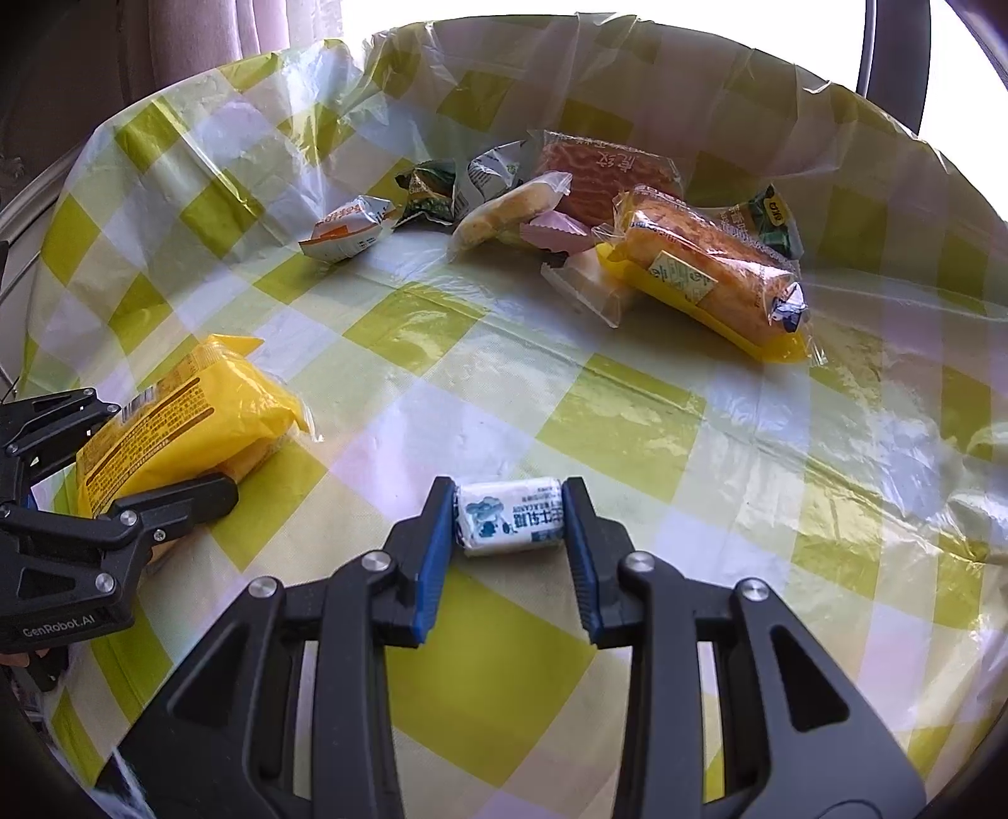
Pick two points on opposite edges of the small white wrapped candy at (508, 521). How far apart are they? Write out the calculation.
Real size ≈ 2.1 cm
Endpoints: (506, 481), (511, 551)
Size in pixels = √((511 − 506)² + (551 − 481)²) = 70 px
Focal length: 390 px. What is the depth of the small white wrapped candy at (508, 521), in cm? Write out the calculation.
Distance from the camera = focal length × real size ÷ size in pixels = 390 × 2.1 ÷ 70 = 11.7 cm
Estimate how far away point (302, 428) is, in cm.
14.2
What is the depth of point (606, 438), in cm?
14.3
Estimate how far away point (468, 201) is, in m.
0.23
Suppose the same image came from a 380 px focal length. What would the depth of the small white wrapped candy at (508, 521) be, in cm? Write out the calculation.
Distance from the camera = focal length × real size ÷ size in pixels = 380 × 2.1 ÷ 70 = 11.4 cm
